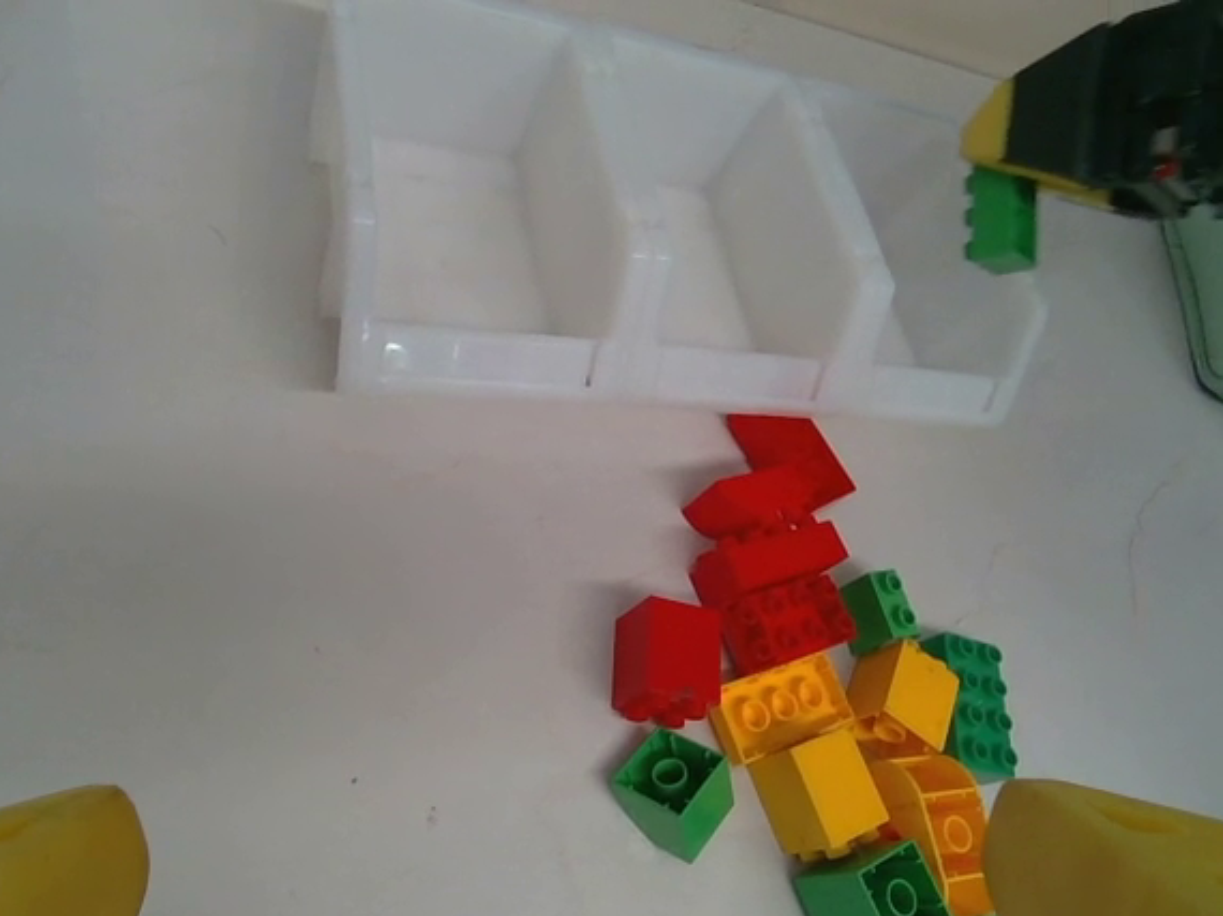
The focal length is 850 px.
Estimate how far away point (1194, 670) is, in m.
0.478
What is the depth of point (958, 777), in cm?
33.5
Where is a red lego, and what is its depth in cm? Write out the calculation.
Pixel: (668, 642)
Opposite edges: (664, 723), (670, 601)
Span in pixels = sqrt((670 - 664)^2 + (723 - 601)^2) = 122 px
Real span ≈ 4.8 cm
Distance from the camera = focal length * real span / span in pixels = 850 * 4.8 / 122 = 33.4 cm
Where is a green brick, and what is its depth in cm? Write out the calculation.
Pixel: (878, 606)
Opposite edges: (863, 575), (887, 642)
Span in pixels = sqrt((887 - 863)^2 + (642 - 575)^2) = 71 px
Real span ≈ 3.1 cm
Distance from the camera = focal length * real span / span in pixels = 850 * 3.1 / 71 = 37.1 cm
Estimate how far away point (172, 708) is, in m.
0.276
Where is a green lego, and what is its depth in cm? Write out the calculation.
Pixel: (672, 788)
Opposite edges: (633, 752), (718, 825)
Span in pixels = sqrt((718 - 633)^2 + (825 - 752)^2) = 112 px
Real span ≈ 4.0 cm
Distance from the camera = focal length * real span / span in pixels = 850 * 4.0 / 112 = 30.4 cm
